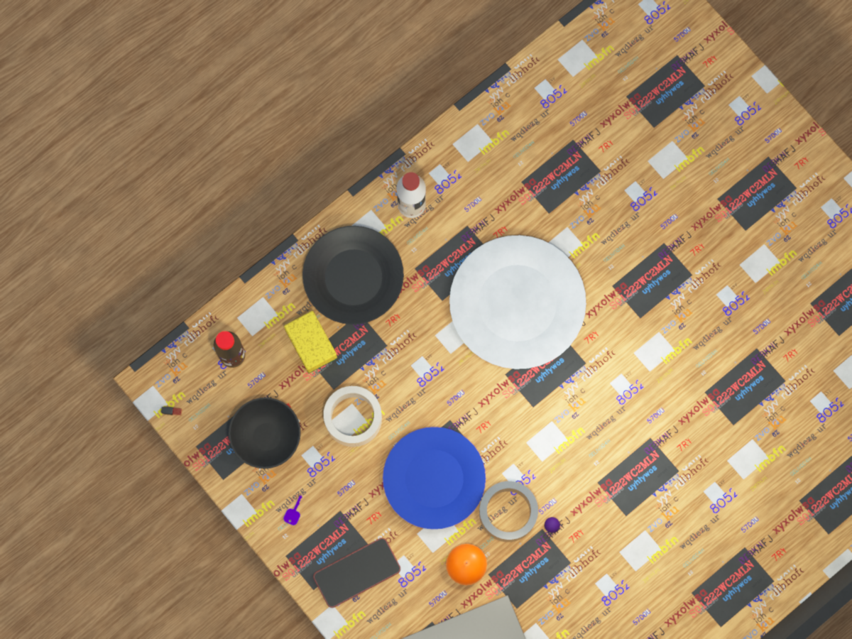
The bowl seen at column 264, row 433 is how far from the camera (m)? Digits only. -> 3.70
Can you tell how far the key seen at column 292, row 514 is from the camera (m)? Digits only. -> 3.67
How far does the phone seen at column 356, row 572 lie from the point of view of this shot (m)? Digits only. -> 3.65
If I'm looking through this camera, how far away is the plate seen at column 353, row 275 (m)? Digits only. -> 3.76
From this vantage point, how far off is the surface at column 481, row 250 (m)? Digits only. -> 3.75
